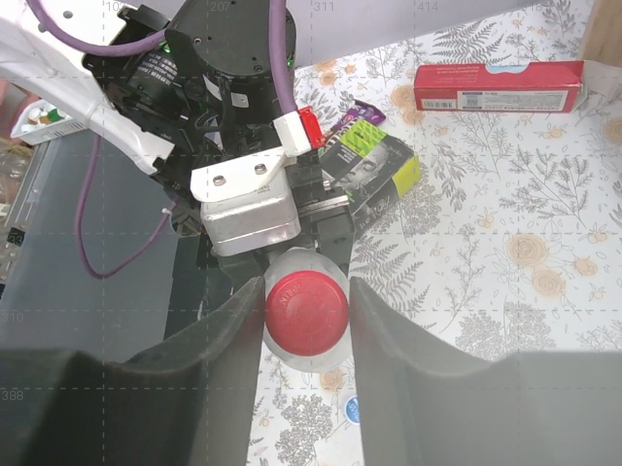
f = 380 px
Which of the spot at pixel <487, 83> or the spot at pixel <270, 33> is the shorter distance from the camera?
The spot at pixel <270, 33>, I think.

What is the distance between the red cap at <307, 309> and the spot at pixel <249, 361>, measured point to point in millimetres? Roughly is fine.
Around 37 millimetres.

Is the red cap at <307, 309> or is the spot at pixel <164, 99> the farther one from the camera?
My answer is the spot at pixel <164, 99>.

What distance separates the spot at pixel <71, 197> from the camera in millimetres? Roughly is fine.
The depth is 735 millimetres.

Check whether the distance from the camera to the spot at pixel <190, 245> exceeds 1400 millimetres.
no

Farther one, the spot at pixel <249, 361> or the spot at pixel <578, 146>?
Probably the spot at pixel <578, 146>.

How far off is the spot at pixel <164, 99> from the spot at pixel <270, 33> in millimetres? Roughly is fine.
About 146 millimetres apart.

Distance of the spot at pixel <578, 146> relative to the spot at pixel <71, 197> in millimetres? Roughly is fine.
The distance is about 832 millimetres.

